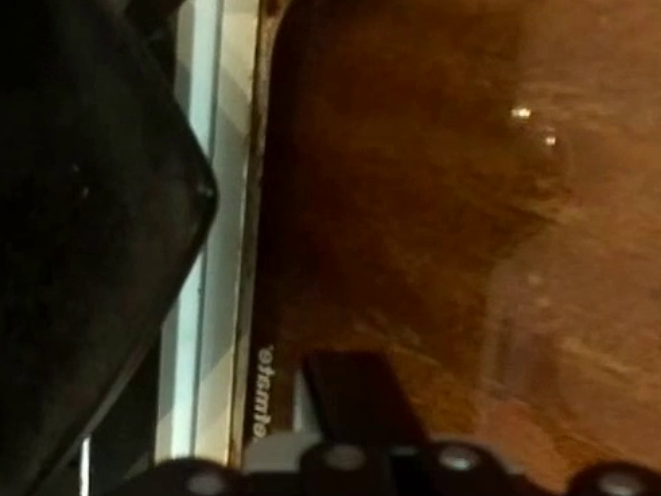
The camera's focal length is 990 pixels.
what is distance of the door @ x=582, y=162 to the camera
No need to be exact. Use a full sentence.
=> The camera is separated from the door @ x=582, y=162 by 262 millimetres.
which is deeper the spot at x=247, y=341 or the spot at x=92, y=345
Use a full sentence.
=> Comparing the spot at x=92, y=345 and the spot at x=247, y=341, the more distant object is the spot at x=247, y=341.
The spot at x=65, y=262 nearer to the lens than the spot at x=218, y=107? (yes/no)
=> yes
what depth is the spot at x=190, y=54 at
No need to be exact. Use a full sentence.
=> The z-distance from the camera to the spot at x=190, y=54 is 290 millimetres.
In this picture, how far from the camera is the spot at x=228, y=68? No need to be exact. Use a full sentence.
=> Looking through the camera, the spot at x=228, y=68 is about 287 millimetres away.
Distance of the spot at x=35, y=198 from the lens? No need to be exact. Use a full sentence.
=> The spot at x=35, y=198 sits 252 millimetres from the camera.
